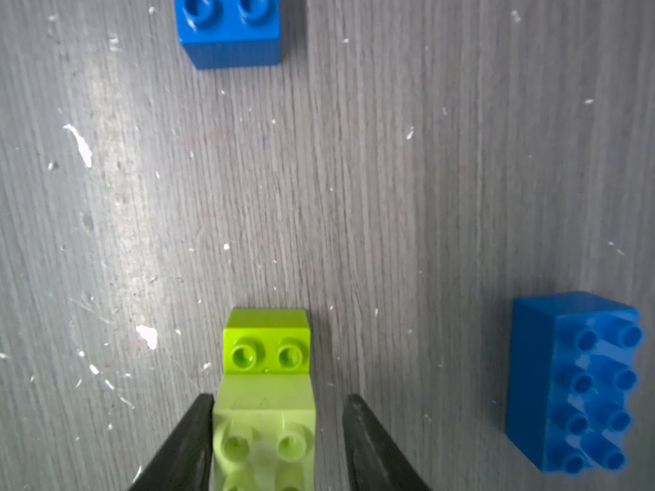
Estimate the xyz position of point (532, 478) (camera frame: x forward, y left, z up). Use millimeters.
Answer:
(151, -96, -104)

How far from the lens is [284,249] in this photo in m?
0.115

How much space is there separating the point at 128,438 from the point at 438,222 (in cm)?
16.2

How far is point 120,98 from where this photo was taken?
0.097 meters

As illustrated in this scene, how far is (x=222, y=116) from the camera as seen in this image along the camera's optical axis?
0.341 feet

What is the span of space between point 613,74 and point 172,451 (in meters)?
0.191

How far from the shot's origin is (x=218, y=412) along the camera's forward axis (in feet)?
0.251

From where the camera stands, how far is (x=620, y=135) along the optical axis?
13.0 centimetres

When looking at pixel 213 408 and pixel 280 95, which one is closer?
pixel 213 408

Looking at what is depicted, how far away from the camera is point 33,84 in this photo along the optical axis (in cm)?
9.1

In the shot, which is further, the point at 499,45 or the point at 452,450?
the point at 452,450

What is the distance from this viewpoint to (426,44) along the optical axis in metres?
0.112

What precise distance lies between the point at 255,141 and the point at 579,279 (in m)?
0.147

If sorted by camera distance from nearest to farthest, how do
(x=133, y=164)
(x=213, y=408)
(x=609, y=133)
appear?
(x=213, y=408), (x=133, y=164), (x=609, y=133)

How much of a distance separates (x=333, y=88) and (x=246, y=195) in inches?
1.99

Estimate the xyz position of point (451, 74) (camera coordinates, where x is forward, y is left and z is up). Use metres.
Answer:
(0.115, -0.046, 0.061)

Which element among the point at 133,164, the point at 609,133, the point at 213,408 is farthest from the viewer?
the point at 609,133

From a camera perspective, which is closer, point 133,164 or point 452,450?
point 133,164

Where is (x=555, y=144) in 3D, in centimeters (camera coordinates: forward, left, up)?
(12.6, -8.9, 3.7)

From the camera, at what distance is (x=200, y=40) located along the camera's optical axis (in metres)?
0.082

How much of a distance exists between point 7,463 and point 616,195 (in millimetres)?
286

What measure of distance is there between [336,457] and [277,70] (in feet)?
0.516

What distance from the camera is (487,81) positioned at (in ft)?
0.387
